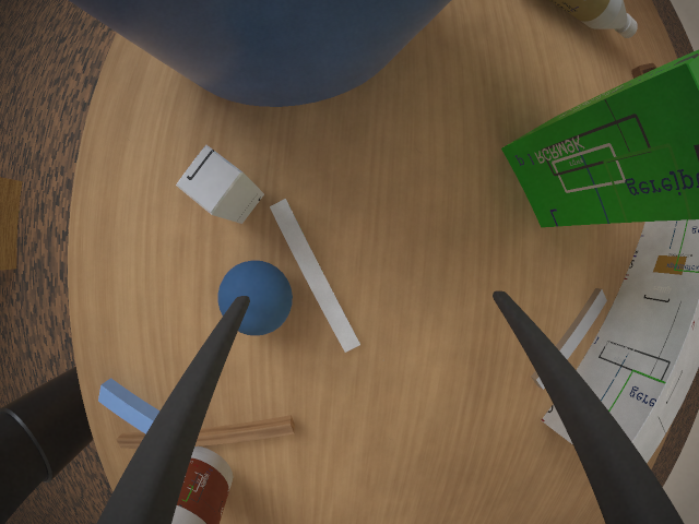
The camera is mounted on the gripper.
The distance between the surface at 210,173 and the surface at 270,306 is 6.6 cm.
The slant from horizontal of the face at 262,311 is 24 deg.
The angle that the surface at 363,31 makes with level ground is 80 deg.
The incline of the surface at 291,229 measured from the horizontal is 0 deg.
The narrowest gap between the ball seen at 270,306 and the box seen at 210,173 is 2.2 cm.
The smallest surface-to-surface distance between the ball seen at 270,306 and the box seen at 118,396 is 9.9 cm.
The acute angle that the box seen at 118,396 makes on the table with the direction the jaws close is 29 deg.
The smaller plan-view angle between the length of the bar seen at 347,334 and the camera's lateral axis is 63 deg.
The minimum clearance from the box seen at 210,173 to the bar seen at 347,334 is 0.8 cm.
